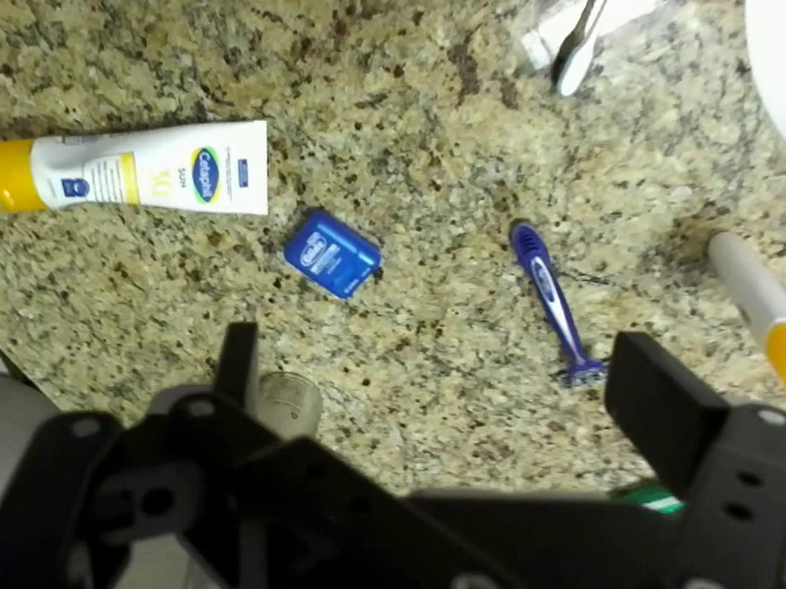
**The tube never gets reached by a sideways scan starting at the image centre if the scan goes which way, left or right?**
Right.

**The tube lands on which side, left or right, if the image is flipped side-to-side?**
Right.

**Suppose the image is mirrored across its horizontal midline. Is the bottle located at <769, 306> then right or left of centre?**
Right.

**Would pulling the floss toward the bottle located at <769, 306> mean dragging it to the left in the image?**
No.

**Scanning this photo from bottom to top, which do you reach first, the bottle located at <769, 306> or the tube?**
The bottle.

